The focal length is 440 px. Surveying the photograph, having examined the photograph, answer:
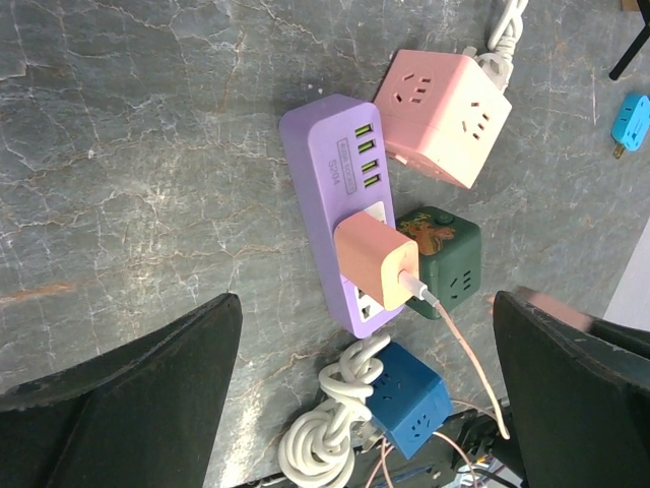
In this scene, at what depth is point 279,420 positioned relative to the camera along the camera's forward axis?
33.9cm

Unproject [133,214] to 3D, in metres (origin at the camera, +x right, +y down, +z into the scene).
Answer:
(-0.092, -0.014, 0.222)

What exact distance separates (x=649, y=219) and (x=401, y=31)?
67.0cm

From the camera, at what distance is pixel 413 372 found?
35.2 centimetres

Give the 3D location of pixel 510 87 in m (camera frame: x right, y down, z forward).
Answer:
(0.154, -0.130, 0.349)

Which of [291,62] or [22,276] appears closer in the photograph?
[22,276]

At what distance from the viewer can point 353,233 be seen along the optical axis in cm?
24.6

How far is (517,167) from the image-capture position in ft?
1.306

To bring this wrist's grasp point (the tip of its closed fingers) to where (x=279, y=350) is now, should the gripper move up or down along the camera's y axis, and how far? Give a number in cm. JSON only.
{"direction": "down", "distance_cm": 5.5}

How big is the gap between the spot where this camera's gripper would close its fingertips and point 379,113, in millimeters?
134

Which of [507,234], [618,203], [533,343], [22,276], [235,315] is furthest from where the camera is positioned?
[618,203]

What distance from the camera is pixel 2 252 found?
19.9cm

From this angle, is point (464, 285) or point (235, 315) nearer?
point (235, 315)

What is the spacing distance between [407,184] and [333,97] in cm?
9.9

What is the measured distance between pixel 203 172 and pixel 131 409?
0.167m

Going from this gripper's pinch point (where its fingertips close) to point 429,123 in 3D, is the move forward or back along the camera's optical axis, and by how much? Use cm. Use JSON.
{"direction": "forward", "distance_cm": 8.7}

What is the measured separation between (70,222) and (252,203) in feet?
0.288

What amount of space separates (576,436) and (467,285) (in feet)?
0.779

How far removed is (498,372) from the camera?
0.544m

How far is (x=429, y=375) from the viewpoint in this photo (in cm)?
34.5

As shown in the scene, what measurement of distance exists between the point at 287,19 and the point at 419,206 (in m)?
0.169

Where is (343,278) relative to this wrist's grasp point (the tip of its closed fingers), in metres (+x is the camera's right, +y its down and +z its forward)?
(-0.001, 0.002, 0.128)

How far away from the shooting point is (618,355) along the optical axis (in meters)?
0.084

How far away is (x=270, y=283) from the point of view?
285 millimetres

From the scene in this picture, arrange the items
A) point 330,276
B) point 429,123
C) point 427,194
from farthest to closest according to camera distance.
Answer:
point 427,194, point 330,276, point 429,123

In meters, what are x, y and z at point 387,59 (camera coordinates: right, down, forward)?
(0.039, -0.115, 0.271)

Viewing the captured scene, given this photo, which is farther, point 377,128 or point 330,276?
point 330,276
